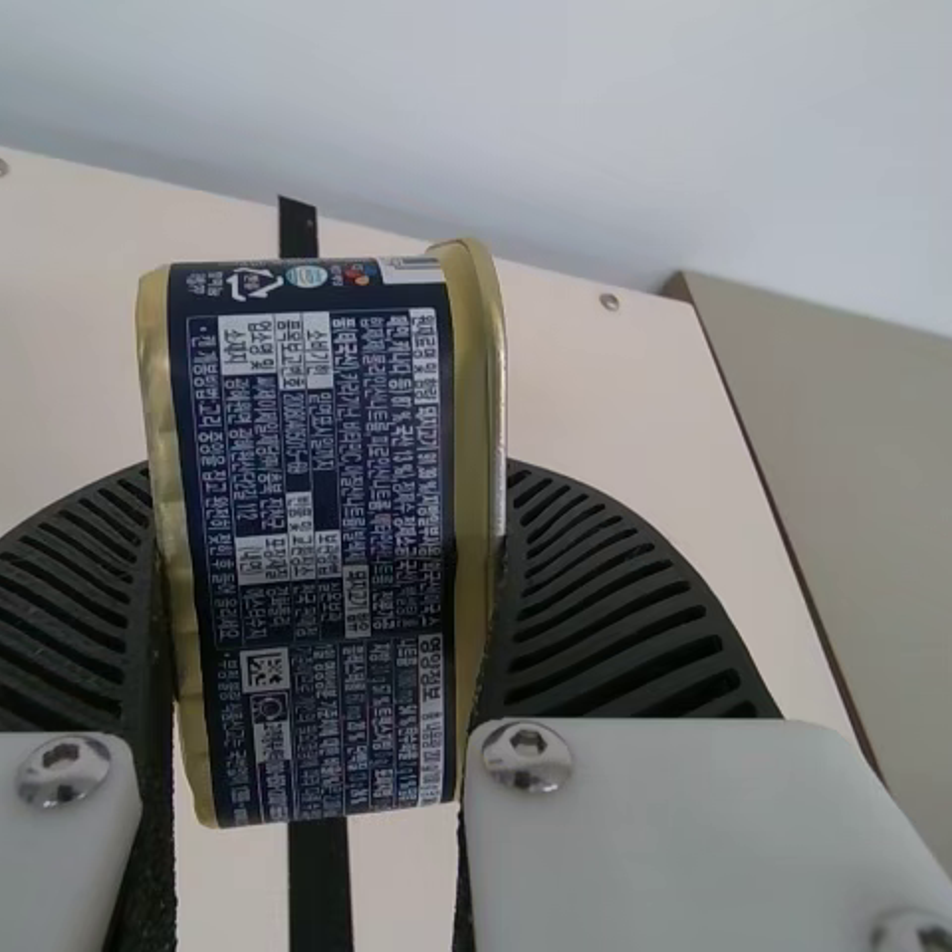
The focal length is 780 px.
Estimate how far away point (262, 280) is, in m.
0.097
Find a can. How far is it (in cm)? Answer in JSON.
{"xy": [324, 395], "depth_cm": 9.8}
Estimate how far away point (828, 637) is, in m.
0.490
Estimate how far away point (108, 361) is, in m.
0.382
